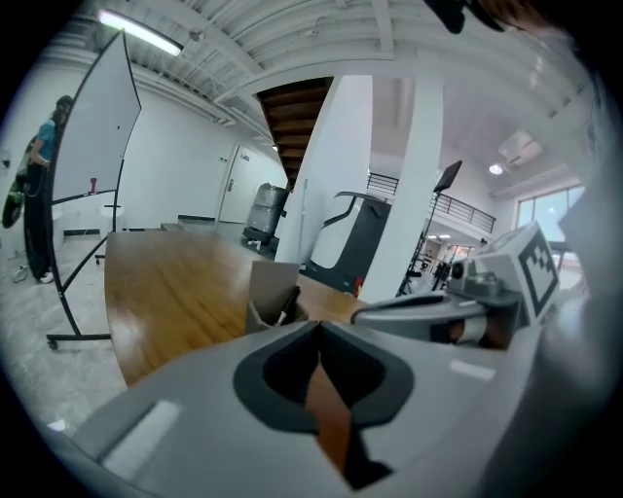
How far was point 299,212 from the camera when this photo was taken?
1.250 m

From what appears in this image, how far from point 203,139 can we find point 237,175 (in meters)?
1.125

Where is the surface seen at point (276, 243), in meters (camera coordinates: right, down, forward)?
(-0.569, -0.077, 2.183)

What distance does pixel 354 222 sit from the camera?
1.278 metres

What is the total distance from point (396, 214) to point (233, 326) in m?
0.906

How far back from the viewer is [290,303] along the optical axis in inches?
9.25

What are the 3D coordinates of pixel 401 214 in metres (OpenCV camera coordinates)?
(0.506, -0.200, 0.771)

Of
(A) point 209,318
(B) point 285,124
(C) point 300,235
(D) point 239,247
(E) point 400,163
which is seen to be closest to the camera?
(A) point 209,318

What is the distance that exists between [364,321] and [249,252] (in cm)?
67.9

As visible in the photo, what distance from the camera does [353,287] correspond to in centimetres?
126.9

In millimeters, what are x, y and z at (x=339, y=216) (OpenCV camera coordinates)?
(233, -305, 1350)

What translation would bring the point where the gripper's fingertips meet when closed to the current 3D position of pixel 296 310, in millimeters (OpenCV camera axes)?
(-39, 52, 126)

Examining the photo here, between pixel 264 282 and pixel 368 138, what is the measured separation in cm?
351.0

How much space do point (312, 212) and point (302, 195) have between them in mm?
267

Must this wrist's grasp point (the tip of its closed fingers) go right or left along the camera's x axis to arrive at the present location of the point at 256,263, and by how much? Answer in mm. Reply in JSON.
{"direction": "left", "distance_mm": 91}

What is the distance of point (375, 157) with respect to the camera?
453.8 cm

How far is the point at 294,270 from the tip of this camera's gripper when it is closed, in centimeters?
14.0

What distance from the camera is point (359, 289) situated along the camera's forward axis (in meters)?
1.244

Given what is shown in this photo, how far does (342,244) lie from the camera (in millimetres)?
1328

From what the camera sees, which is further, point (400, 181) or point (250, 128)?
point (250, 128)

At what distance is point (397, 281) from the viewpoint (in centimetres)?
80.2

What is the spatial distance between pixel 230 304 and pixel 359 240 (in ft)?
3.744

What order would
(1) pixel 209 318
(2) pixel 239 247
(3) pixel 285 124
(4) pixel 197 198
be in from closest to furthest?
1. (1) pixel 209 318
2. (2) pixel 239 247
3. (3) pixel 285 124
4. (4) pixel 197 198

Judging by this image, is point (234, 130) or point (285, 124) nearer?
point (285, 124)

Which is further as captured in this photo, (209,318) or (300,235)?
(300,235)

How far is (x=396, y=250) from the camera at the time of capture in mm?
795

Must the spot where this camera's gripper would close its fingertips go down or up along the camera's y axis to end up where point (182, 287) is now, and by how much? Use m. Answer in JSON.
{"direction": "down", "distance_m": 0.042}
